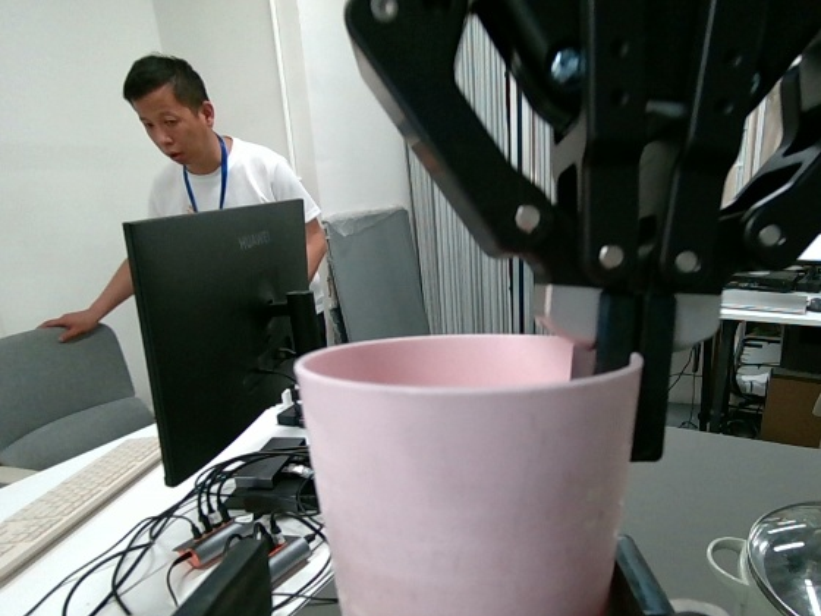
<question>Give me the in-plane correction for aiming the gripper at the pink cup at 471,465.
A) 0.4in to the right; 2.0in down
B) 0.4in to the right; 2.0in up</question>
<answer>B)</answer>
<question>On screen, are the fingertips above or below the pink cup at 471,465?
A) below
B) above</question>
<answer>A)</answer>
